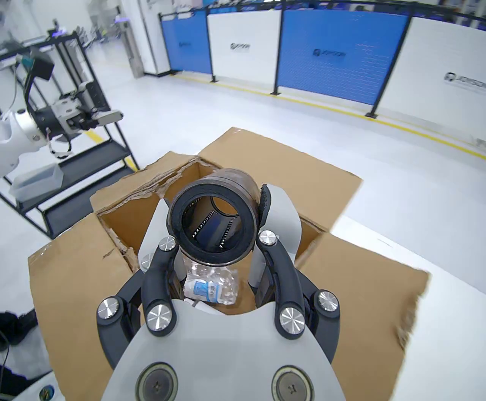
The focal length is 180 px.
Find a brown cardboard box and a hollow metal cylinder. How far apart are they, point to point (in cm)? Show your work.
Brown cardboard box: pixel (86, 263), depth ≈ 24.6 cm
Hollow metal cylinder: pixel (215, 237), depth ≈ 11.6 cm
Offset in the image plane ≈ 20.5 cm
Depth offset = 24.6 − 11.6 = 13.0 cm
Total distance = √(offset in the image plane² + depth offset²) = √(20.5² + 13.0²) = 24.3 cm
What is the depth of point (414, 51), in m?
1.66
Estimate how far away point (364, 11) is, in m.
1.74
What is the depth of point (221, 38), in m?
3.03
